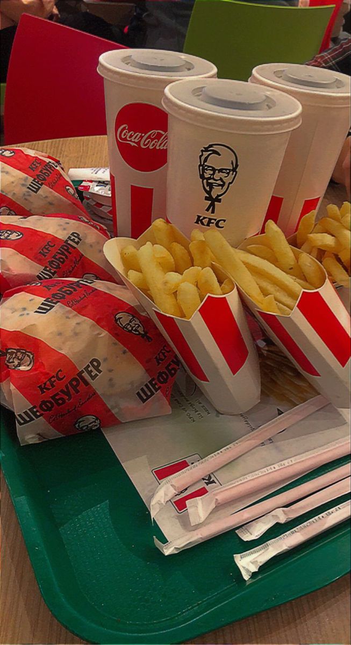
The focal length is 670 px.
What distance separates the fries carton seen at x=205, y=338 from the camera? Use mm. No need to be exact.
I'd say 435 millimeters.

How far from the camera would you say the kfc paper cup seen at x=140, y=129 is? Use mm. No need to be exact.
The depth is 484 millimeters.

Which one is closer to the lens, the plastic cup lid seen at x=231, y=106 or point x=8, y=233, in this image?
The plastic cup lid seen at x=231, y=106 sits closer.

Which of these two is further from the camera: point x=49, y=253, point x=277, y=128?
Looks like point x=49, y=253.

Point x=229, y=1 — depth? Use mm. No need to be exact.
447 millimeters, roughly.

